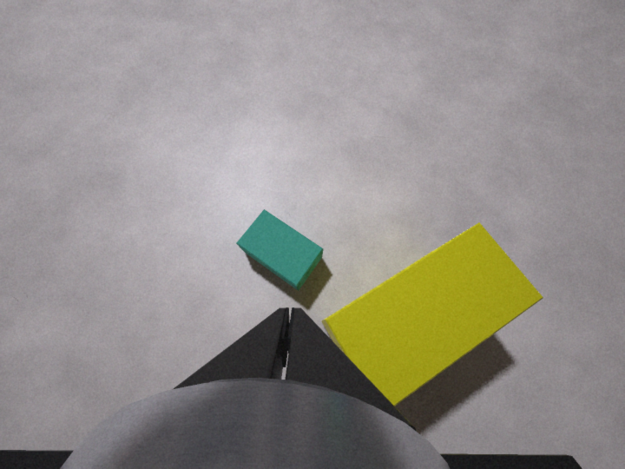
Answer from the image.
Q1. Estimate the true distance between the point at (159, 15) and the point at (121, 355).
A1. 14.3 in

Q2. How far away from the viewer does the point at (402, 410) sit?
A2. 7.3 in

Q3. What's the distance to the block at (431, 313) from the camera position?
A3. 5.5 in

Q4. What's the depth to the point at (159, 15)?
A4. 12.2 in

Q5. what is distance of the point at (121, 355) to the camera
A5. 7.7 in

